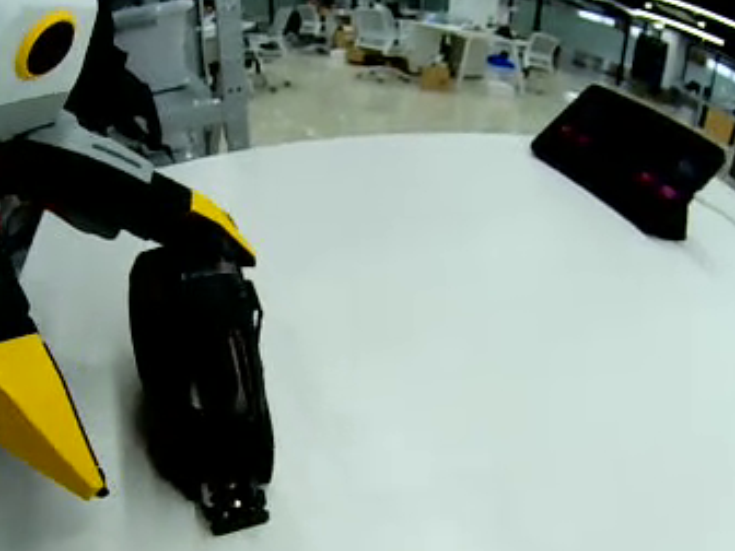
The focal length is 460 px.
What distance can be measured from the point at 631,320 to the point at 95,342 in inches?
13.54

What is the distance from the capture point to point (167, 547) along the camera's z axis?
0.14 m

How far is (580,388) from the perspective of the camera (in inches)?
8.94

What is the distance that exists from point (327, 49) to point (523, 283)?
16.156 feet

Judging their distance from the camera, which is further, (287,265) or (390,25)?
(390,25)

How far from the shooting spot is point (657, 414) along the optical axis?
0.708 feet

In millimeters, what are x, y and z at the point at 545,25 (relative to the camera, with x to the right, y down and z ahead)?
(2230, -3159, 4825)

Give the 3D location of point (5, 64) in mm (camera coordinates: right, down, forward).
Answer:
(-106, -75, 102)

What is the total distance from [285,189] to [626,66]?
568.4 cm

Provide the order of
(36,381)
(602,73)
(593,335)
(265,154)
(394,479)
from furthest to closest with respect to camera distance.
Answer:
(602,73), (265,154), (593,335), (394,479), (36,381)

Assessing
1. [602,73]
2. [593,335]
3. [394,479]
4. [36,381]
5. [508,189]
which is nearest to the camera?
[36,381]

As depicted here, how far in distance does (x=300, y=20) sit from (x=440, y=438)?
17.760 ft

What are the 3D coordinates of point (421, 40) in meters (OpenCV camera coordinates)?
(0.523, -2.100, 3.729)

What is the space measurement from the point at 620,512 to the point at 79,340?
310mm

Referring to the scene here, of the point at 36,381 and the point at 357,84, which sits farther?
the point at 357,84

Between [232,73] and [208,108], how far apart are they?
0.336 feet

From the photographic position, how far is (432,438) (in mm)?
197

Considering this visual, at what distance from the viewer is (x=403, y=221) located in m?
0.36

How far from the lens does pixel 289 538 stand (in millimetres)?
154

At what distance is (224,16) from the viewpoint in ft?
2.85

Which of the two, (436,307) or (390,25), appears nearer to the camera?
(436,307)

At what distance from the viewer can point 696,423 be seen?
212mm

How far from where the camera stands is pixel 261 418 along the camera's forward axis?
0.552 feet
